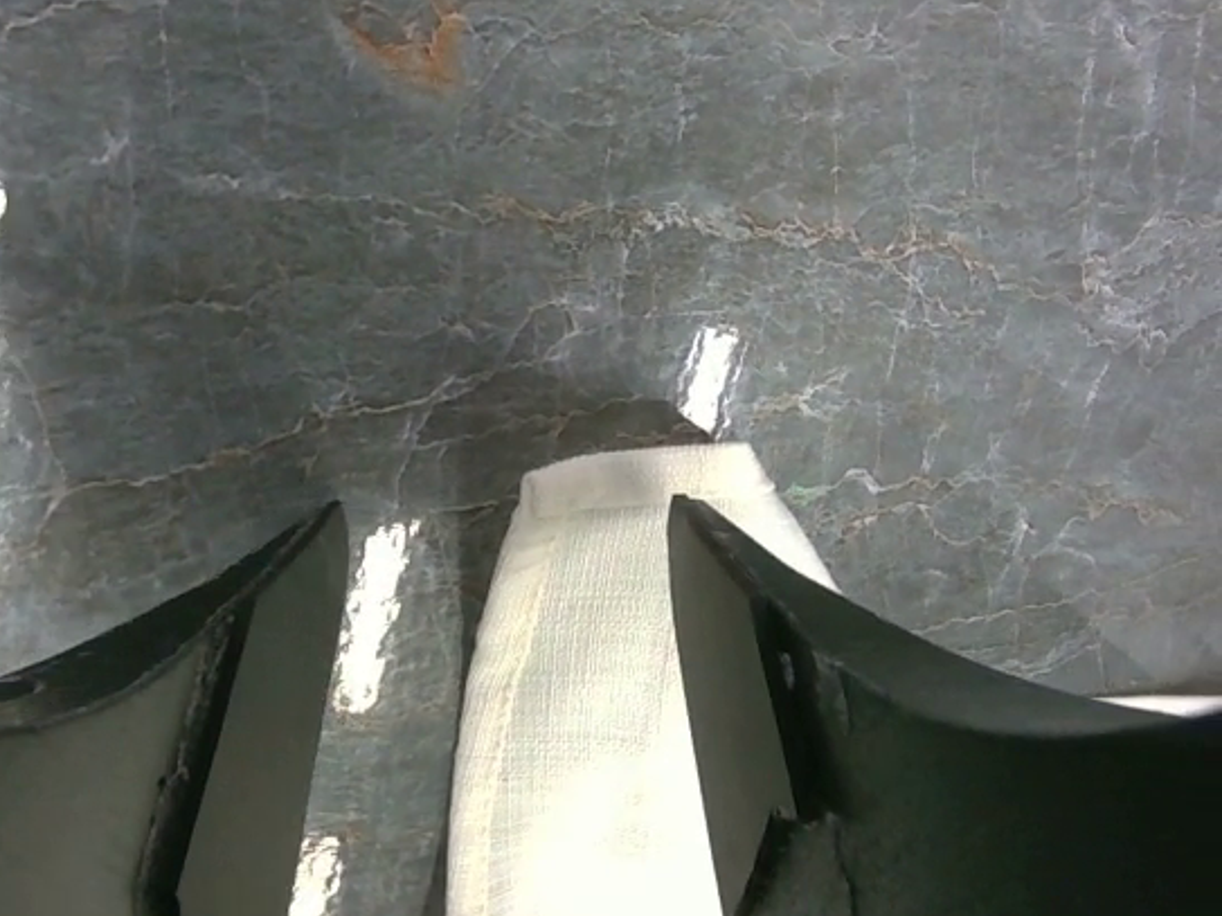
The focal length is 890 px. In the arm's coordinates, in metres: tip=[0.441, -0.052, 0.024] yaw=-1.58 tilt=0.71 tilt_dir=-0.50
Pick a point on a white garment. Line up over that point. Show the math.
White garment: pixel (579, 849)
Spot straight below the gripper: (476, 496)
Offset right in the image ~ 0.024 m
Offset up in the image ~ -0.090 m
Image right, in the arm's axes = (cos(yaw), sin(yaw)) = (cos(-1.58), sin(-1.58)) = (-0.009, -1.000)
Image up, in the arm's axes = (-sin(yaw), cos(yaw)) = (1.000, -0.009)
Move = offset right * image right + offset up * image up = 0.024 * (-0.009, -1.000) + (-0.090) * (1.000, -0.009) = (-0.090, -0.023) m
New position = tip + move = (0.441, -0.052) + (-0.090, -0.023) = (0.351, -0.075) m
Length of the move = sqrt((-0.090)**2 + (-0.023)**2) = 0.093 m
Lined up before the move (within 0.02 m)? 0.093 >= 0.02, so no
